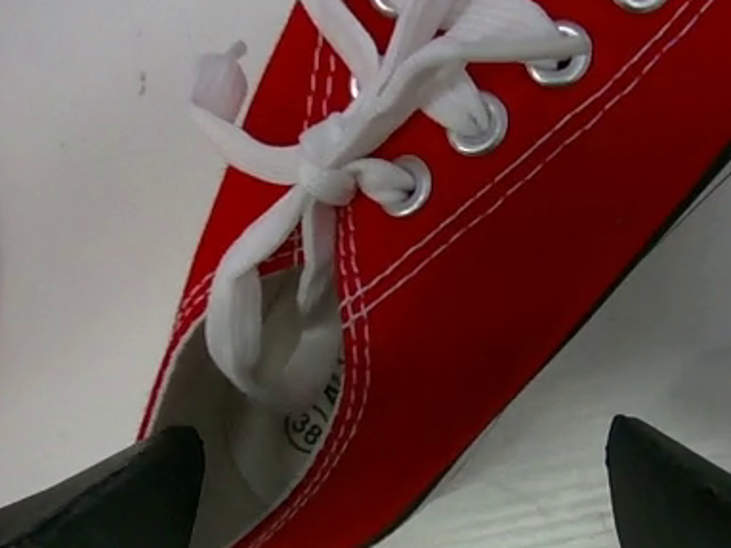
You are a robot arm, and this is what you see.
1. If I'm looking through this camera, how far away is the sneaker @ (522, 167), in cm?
Depth: 11.7 cm.
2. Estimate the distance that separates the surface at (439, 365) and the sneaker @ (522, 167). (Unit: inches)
~1.5 in
